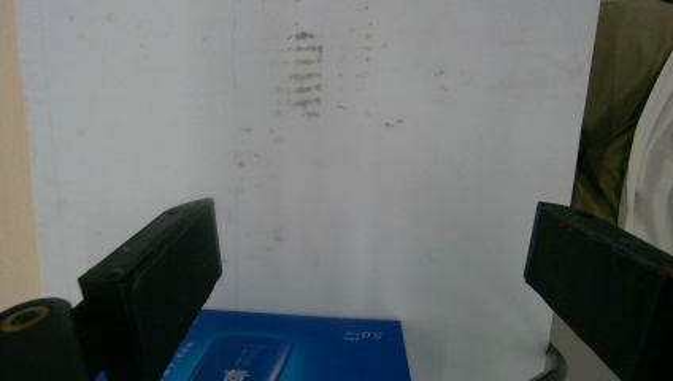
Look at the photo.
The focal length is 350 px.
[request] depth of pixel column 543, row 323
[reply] 31.1 centimeters.
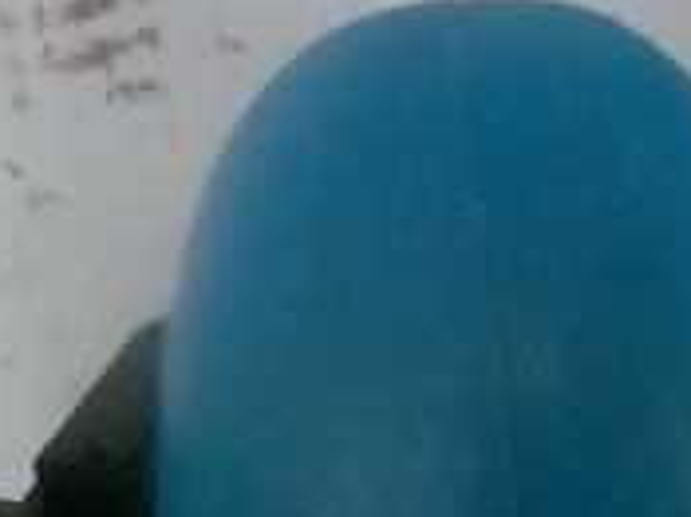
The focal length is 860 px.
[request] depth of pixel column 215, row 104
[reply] 21.1 centimeters.
